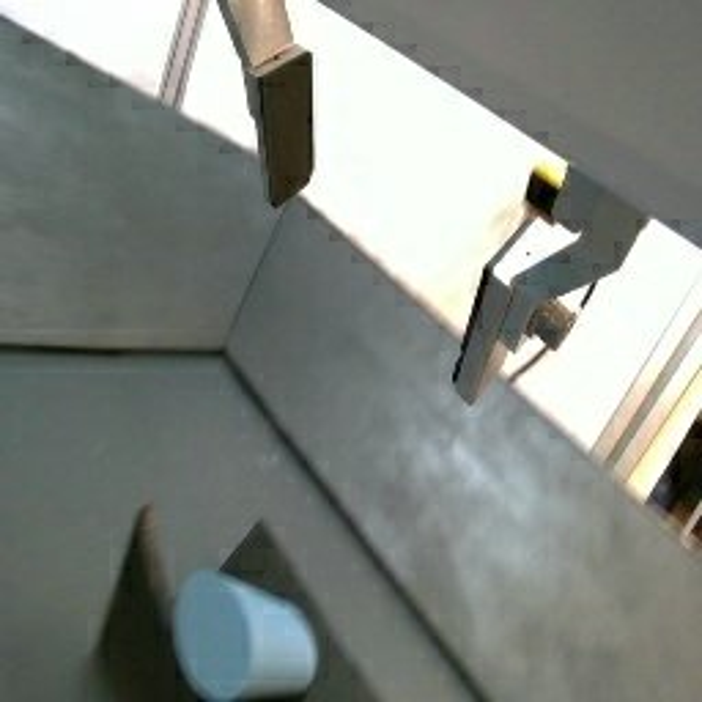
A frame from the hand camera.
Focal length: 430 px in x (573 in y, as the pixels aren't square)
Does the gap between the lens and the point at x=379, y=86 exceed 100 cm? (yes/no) No.
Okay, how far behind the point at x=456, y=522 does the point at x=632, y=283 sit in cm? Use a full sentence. Depth-wise, the point at x=632, y=283 exceeds the point at x=456, y=522 by 8.5 cm.
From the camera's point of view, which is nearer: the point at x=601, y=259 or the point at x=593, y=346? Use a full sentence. Depth-wise, of the point at x=601, y=259 and the point at x=593, y=346, the nearer is the point at x=601, y=259.
